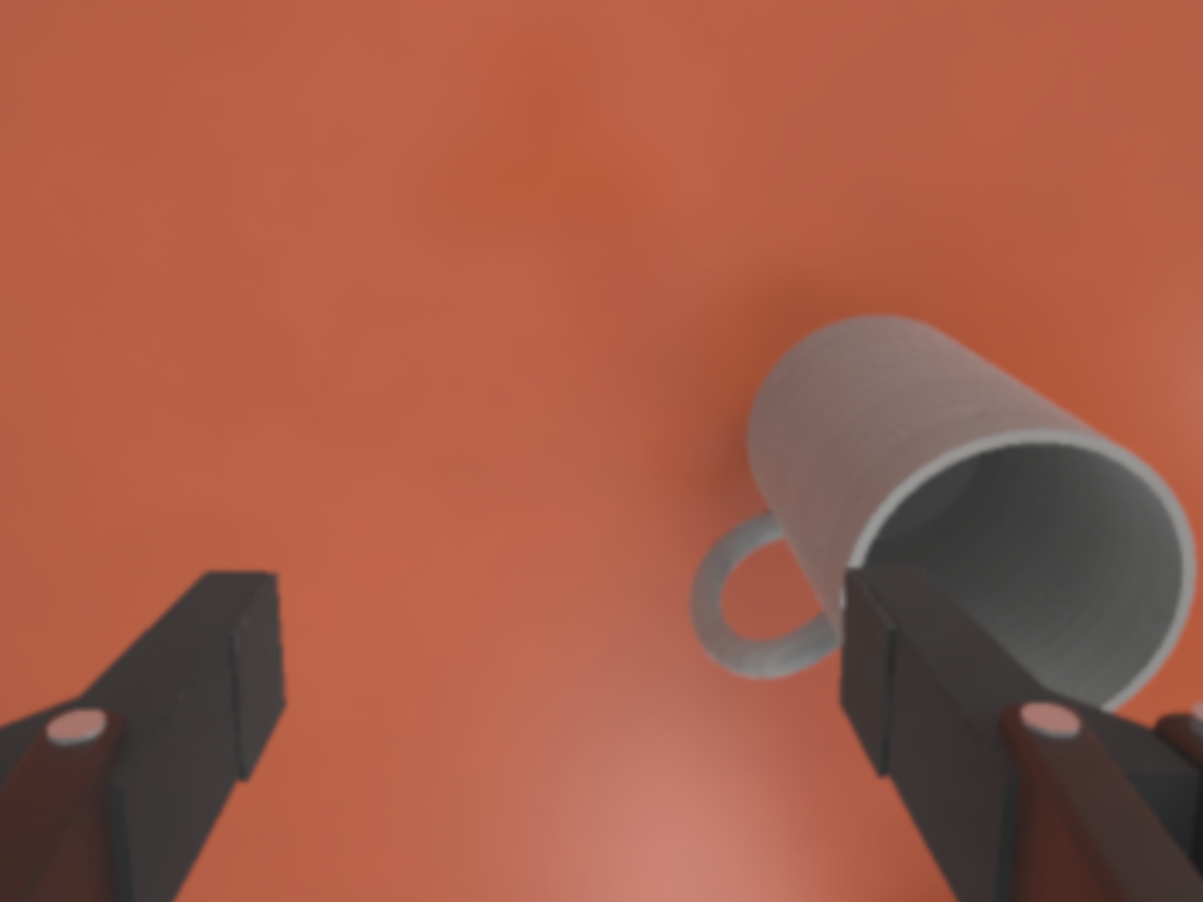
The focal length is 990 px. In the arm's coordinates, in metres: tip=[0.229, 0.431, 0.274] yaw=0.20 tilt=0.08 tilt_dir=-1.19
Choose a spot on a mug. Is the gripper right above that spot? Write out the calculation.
Mug: at (979, 524)
Spot straight below the gripper: (549, 296)
Offset right in the image ~ 0.141 m
Offset up in the image ~ -0.074 m
Image right, in the arm's axes = (cos(yaw), sin(yaw)) = (cos(0.20), sin(0.20)) = (0.980, 0.199)
Image up, in the arm's axes = (-sin(yaw), cos(yaw)) = (-0.199, 0.980)
Move = offset right * image right + offset up * image up = 0.141 * (0.980, 0.199) + (-0.074) * (-0.199, 0.980) = (0.153, -0.044) m
Target = tip + move = (0.229, 0.431) + (0.153, -0.044) = (0.382, 0.387) m
Distance to move = sqrt(0.153**2 + (-0.044)**2) = 0.159 m
Lined up (within 0.02 m)? 0.159 >= 0.02, so no
